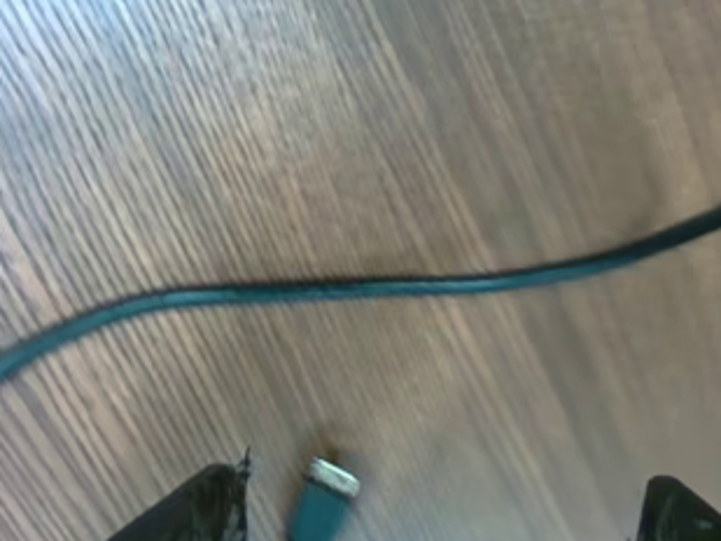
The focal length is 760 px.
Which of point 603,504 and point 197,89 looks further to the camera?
point 603,504

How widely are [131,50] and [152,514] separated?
0.458ft

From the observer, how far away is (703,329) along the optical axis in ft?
0.78

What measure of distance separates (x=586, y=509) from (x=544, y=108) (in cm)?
13.2

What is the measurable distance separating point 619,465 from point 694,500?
173 millimetres

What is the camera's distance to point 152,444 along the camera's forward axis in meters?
0.21

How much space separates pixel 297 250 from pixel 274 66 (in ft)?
0.16

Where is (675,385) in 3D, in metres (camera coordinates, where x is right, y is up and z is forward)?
(0.104, -0.038, 0.241)

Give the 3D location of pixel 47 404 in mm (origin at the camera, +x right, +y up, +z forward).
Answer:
(-79, -34, 206)

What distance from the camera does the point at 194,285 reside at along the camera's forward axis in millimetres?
206

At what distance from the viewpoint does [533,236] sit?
21.9 cm

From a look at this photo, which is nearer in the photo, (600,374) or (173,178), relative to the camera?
(173,178)

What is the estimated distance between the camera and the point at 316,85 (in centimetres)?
19.9

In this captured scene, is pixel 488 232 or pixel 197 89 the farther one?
pixel 488 232

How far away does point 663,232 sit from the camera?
22.7 centimetres

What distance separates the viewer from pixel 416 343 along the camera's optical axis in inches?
8.68

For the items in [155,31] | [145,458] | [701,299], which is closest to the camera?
[155,31]

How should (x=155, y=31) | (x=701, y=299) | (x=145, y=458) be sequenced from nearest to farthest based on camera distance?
(x=155, y=31), (x=145, y=458), (x=701, y=299)

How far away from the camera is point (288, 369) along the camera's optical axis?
0.21 meters

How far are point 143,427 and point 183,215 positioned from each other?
0.192 ft

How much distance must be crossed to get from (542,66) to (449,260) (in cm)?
6.1

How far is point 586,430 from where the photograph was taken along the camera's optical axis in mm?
238

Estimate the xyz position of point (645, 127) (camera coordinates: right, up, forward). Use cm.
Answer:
(8.5, 4.3, 21.7)
